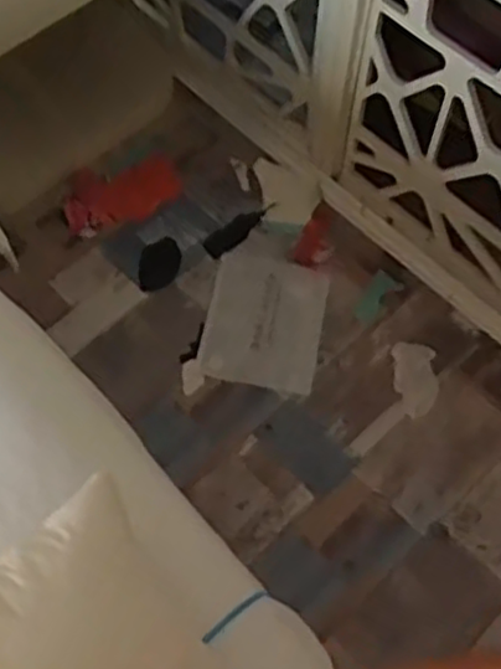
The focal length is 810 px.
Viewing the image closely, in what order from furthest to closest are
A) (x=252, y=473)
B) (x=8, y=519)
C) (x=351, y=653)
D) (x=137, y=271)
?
(x=137, y=271)
(x=252, y=473)
(x=351, y=653)
(x=8, y=519)

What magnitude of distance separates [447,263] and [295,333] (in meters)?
0.284

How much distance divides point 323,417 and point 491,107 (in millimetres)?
547

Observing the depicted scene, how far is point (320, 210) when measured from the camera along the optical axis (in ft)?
4.941

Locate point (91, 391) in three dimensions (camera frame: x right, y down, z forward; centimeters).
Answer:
(-19.6, 7.1, 99.1)

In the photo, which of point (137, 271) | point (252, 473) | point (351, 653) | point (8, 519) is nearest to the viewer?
point (8, 519)

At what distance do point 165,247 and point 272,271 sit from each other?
194 mm

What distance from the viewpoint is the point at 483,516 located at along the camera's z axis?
4.224ft

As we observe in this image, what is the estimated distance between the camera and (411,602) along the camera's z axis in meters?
1.231

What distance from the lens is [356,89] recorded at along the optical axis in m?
1.334

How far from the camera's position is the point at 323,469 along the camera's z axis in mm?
1326

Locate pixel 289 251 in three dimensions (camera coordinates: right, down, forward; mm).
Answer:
(70, -148, 1484)

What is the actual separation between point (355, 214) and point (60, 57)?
696mm

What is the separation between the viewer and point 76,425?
903 millimetres

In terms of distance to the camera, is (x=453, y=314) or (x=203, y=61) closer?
(x=453, y=314)

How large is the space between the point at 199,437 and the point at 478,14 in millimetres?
744

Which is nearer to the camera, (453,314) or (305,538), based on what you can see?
(305,538)

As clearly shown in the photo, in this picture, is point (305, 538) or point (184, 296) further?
point (184, 296)

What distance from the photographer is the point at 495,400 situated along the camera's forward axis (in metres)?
1.341

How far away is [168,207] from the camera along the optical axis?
59.16 inches

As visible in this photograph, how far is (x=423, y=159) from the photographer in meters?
1.362

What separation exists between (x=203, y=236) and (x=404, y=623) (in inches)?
30.16

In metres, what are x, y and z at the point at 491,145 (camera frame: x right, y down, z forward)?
(0.352, -0.273, 1.227)
